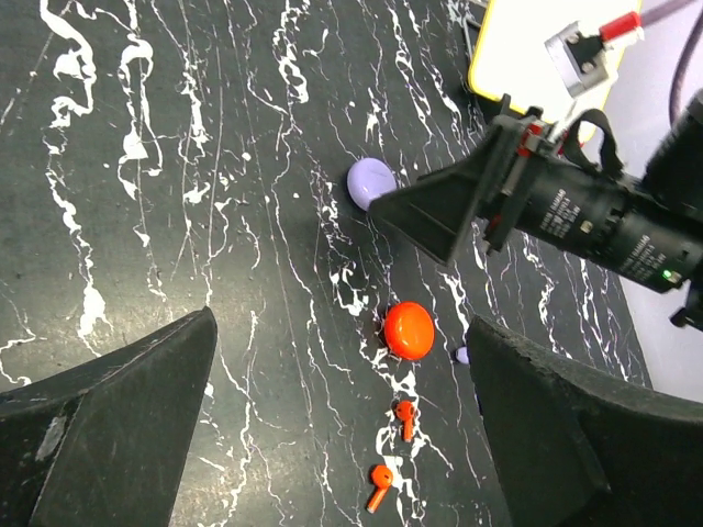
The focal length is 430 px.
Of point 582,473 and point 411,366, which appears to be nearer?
point 582,473

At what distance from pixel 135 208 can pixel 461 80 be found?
0.432m

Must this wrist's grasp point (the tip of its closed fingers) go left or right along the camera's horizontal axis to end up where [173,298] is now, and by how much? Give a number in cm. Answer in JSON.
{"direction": "left", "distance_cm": 10.7}

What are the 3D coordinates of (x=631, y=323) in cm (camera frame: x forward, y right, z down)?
(66.0, 44.5, 8.8)

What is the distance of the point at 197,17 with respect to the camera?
0.334 metres

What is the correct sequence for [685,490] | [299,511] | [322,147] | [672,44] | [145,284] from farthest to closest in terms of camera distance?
[672,44]
[322,147]
[299,511]
[145,284]
[685,490]

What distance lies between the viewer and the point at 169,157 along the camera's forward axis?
0.966 feet

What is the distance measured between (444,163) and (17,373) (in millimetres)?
415

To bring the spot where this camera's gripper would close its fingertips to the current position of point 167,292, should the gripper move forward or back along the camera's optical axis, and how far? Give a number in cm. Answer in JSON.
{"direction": "forward", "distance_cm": 12.4}

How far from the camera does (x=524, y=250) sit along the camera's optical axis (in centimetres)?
52.9

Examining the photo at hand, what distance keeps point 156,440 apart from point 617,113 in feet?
2.668

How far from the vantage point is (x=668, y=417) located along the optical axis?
0.061m

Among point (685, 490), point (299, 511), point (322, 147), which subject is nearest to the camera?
point (685, 490)

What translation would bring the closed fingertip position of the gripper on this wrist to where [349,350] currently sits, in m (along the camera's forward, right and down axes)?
(0.194, 0.007, 0.048)

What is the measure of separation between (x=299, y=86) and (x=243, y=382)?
255mm

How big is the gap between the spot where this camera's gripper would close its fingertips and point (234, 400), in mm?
164

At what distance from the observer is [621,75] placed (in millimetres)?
678

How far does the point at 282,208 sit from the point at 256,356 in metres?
0.116

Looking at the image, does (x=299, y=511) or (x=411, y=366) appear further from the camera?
(x=411, y=366)

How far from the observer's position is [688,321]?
25.2cm

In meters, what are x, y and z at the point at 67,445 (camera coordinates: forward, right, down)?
(0.071, -0.046, 0.030)

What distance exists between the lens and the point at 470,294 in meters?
0.448

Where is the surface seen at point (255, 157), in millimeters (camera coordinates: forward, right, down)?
(335, -69, -85)

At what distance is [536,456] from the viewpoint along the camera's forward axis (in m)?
0.094

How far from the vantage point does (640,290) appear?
66.7 cm

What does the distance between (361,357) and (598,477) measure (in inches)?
11.11

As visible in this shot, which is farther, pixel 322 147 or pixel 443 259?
pixel 322 147
